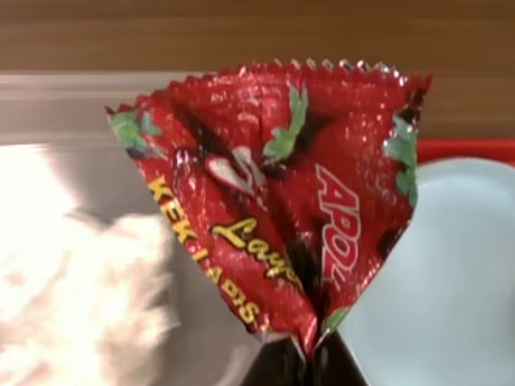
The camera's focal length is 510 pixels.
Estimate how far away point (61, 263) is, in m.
0.258
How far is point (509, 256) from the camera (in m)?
0.333
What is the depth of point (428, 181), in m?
0.328
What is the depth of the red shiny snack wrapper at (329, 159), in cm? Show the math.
Physical size ≈ 5.6 cm
Edge pixels: (185, 245), (421, 105)
Apparent size = √((421 − 185)² + (245 − 105)²) = 274 px
Distance from the camera = focal length × physical size / apparent size = 510 × 5.6 / 274 = 10.4 cm
